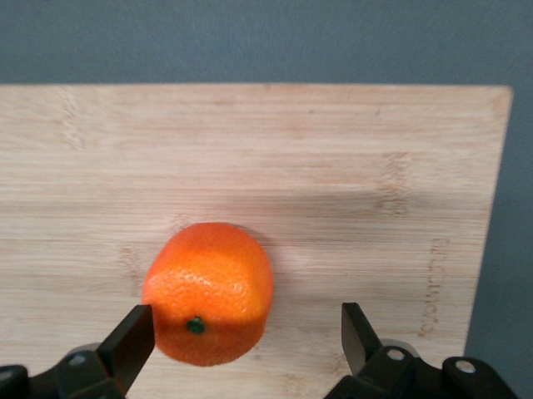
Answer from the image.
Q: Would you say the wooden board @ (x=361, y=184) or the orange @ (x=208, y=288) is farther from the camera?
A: The wooden board is the farther one.
